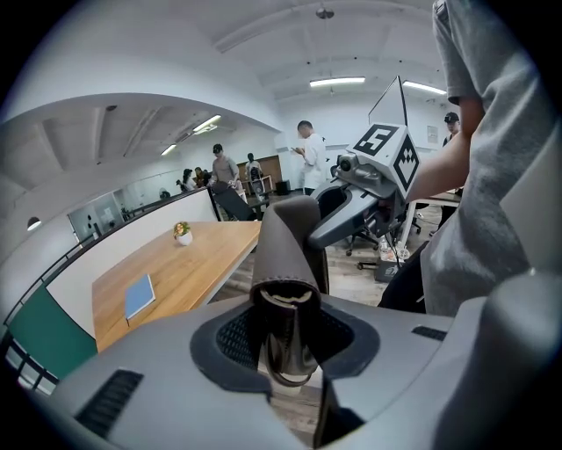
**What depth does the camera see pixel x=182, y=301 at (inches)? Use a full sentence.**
The distance between the lens and pixel x=182, y=301 is 13.8 inches.

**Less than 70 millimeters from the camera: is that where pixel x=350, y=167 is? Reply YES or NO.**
NO

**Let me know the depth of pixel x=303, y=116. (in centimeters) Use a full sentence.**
The distance between the lens and pixel x=303, y=116 is 343.6 centimeters.

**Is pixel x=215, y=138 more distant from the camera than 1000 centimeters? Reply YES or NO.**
NO

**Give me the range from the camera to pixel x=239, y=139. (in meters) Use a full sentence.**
The z-distance from the camera to pixel x=239, y=139 is 4.539 meters.

